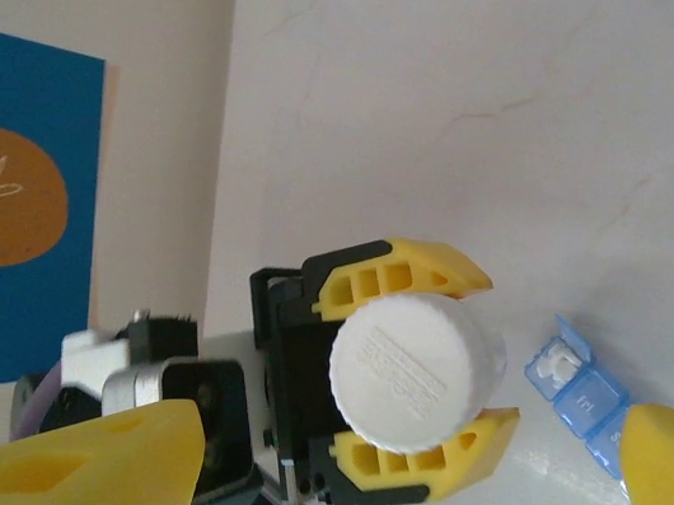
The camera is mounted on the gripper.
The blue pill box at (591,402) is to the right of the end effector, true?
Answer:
yes
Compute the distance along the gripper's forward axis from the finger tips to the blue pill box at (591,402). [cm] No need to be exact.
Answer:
16 cm
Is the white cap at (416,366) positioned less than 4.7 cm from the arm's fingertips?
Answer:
yes
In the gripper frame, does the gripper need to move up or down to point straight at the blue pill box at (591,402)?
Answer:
down
